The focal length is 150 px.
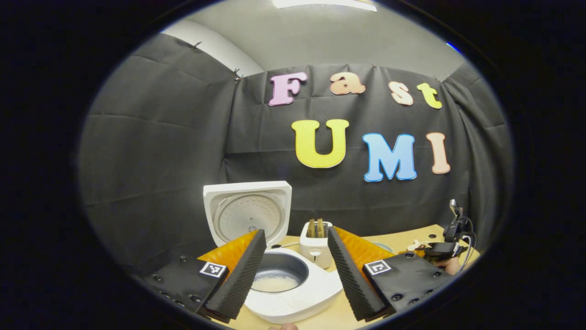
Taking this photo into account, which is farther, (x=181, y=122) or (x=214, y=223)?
(x=181, y=122)

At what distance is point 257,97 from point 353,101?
0.70m

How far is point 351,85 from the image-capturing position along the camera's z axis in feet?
2.67

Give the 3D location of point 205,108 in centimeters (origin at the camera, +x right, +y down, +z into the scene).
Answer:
(-62.0, -45.8, 80.6)

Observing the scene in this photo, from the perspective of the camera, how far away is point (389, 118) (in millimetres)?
736

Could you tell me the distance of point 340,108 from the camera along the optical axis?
833mm

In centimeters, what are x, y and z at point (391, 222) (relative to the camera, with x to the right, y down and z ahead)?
(61.3, 40.0, 71.3)

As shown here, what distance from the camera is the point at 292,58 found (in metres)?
1.85

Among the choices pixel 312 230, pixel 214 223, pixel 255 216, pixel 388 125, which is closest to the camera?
pixel 214 223

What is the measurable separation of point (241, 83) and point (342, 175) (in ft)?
3.90

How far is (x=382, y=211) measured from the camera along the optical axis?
2.425ft

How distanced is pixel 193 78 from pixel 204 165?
72.1 cm

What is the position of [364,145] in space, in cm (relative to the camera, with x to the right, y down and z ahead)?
(41.1, -14.6, 78.9)

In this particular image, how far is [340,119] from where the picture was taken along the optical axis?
2.731 ft

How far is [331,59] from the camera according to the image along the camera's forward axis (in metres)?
1.78

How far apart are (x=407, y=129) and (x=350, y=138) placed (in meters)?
0.40

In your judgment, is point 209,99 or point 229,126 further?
point 229,126

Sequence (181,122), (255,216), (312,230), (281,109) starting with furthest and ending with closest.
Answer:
1. (281,109)
2. (181,122)
3. (312,230)
4. (255,216)

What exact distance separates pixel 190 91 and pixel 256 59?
2.02 meters

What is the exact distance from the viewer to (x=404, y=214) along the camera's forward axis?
68.6cm

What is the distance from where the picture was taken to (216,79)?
841 mm

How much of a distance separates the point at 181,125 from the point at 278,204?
0.78 metres

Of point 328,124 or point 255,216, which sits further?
point 328,124
